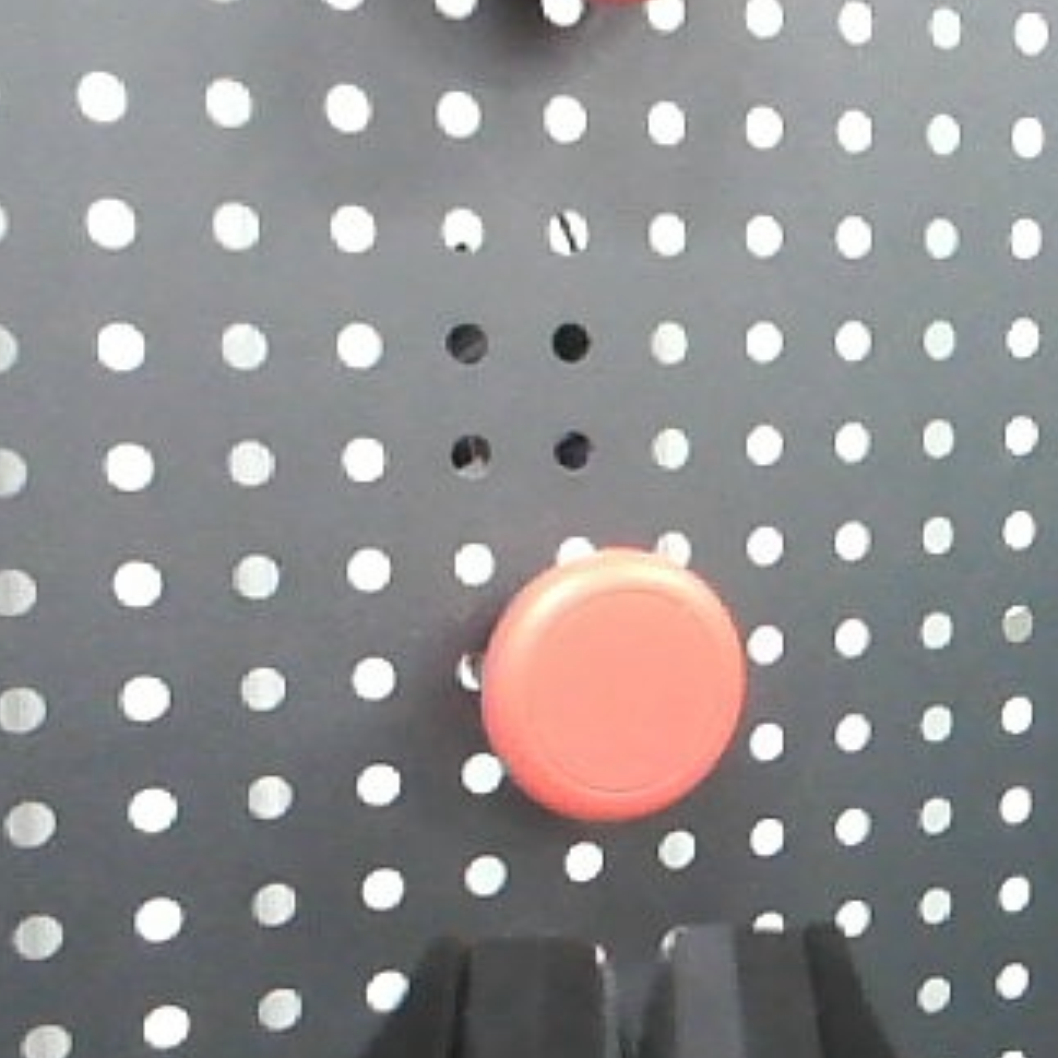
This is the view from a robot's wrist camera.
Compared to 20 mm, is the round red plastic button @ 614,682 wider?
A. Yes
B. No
A.
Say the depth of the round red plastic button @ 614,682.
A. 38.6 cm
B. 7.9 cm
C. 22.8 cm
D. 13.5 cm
C.
